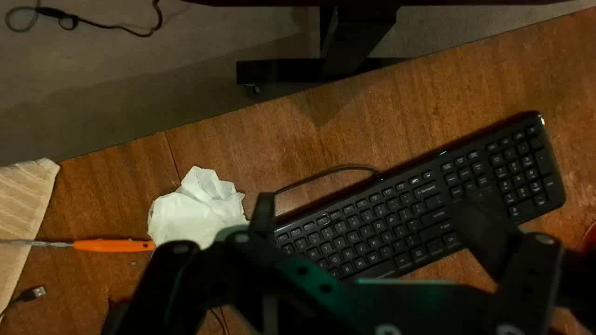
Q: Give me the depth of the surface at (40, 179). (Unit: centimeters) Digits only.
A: 45.7
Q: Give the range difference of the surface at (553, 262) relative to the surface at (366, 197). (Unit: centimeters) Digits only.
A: -35.3
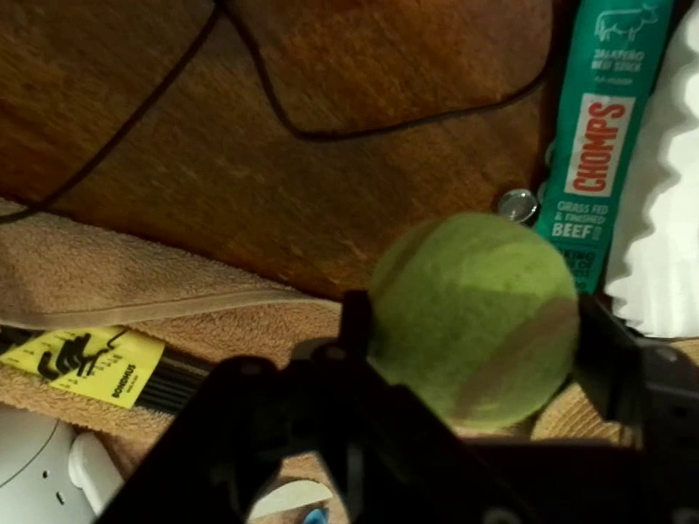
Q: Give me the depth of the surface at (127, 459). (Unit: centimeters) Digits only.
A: 33.7
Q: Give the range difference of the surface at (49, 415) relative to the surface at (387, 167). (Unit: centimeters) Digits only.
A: 3.9
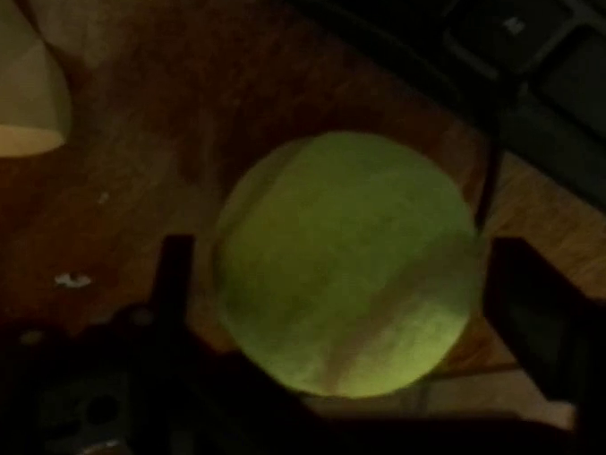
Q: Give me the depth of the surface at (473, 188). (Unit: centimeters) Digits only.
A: 19.5
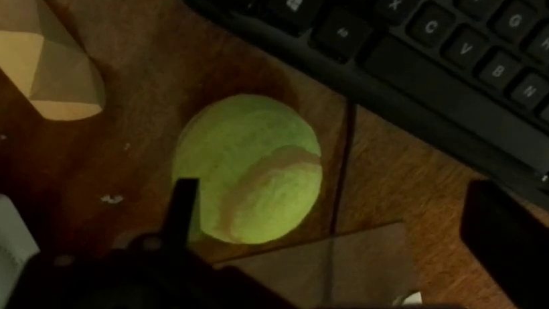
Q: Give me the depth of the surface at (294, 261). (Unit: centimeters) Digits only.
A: 27.4
